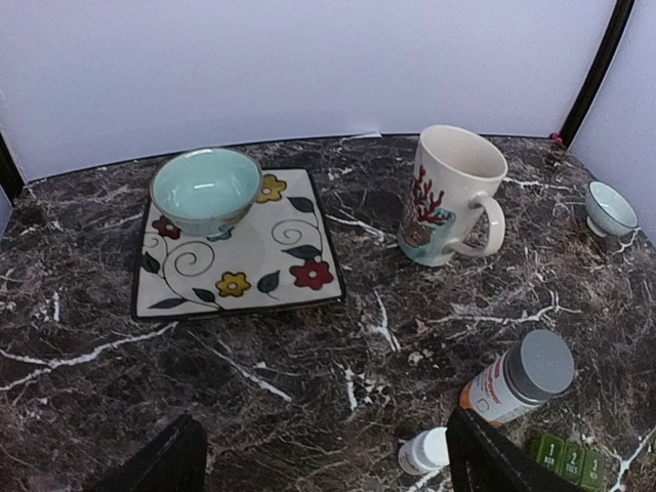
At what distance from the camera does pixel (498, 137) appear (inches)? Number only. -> 25.1
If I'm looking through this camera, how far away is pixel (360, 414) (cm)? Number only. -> 27.7
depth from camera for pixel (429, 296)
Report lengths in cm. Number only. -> 36.5
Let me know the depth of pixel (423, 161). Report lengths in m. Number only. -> 0.310
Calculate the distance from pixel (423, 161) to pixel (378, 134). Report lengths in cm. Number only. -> 32.4
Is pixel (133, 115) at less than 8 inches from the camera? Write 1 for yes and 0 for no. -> 0
